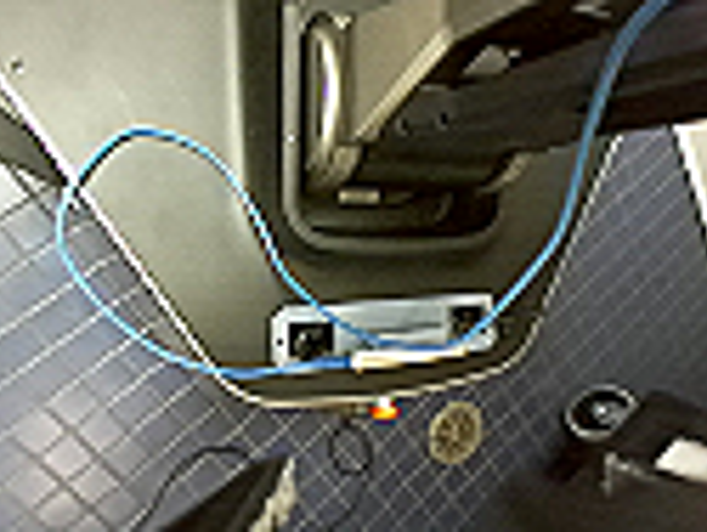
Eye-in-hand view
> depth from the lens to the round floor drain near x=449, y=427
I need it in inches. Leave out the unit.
37
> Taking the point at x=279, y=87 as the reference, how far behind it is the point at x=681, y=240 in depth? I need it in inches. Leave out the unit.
30
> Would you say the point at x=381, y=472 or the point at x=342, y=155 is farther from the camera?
point at x=381, y=472
